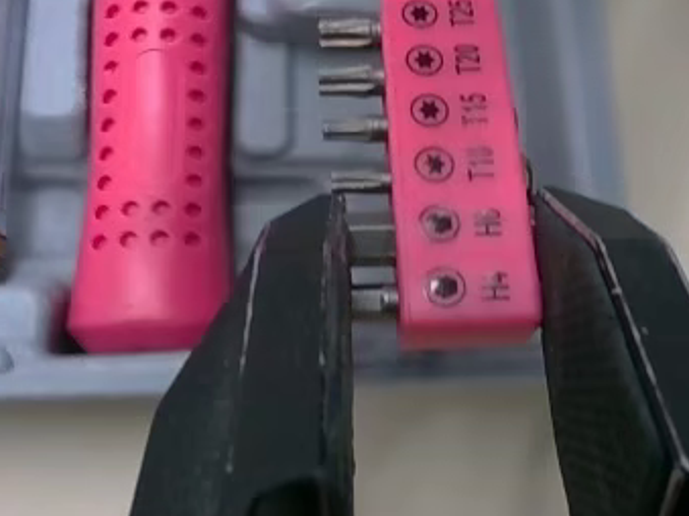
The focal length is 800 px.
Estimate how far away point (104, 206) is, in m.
0.110
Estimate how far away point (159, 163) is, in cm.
11.1
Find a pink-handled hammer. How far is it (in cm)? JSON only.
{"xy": [163, 61], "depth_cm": 11.7}
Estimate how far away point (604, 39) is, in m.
0.136
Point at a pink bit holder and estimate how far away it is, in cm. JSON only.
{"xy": [448, 157], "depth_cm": 9.7}
